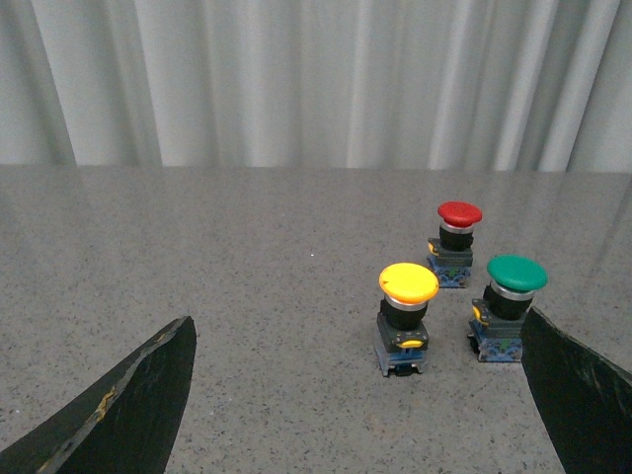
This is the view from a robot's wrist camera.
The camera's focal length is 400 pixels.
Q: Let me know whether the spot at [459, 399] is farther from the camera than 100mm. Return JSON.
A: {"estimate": true}
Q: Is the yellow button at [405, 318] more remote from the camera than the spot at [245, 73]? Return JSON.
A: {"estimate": false}
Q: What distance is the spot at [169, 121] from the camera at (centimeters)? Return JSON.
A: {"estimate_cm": 64.5}
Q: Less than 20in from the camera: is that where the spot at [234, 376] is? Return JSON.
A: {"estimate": true}
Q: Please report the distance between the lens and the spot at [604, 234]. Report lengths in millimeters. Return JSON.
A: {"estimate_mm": 478}
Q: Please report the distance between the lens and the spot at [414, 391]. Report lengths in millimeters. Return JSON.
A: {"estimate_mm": 272}
